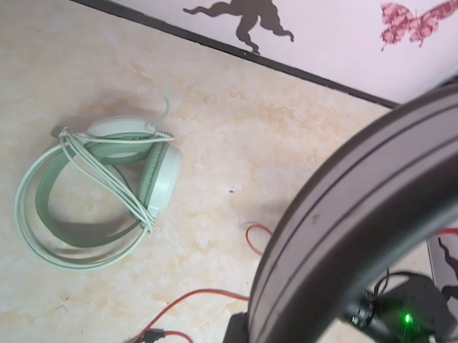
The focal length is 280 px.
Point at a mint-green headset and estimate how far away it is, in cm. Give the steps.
Pixel: (122, 141)
Edges: (52, 264), (138, 118)
Apparent size = √((138 - 52)² + (264 - 118)²) = 169 px
Physical size ≈ 22.2 cm
Depth = focal length · physical size / apparent size = 280 · 22.2 / 169 = 36.8 cm
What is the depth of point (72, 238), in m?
0.399
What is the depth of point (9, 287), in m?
0.370
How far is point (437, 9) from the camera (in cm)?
60.1
